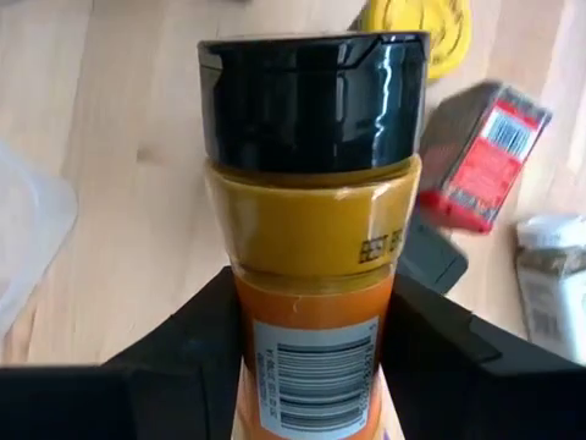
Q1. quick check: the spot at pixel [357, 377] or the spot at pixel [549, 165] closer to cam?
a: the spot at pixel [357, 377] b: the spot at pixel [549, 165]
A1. a

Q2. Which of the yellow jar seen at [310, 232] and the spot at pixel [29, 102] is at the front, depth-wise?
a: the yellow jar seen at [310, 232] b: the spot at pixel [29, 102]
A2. a

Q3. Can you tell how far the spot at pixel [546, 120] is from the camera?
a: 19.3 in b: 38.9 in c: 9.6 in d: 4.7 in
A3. c

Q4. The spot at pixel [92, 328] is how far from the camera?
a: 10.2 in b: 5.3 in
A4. a

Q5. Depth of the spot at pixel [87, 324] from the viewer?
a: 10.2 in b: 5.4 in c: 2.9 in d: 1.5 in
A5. a

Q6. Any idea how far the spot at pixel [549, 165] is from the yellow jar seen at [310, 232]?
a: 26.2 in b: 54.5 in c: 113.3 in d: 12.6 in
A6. d

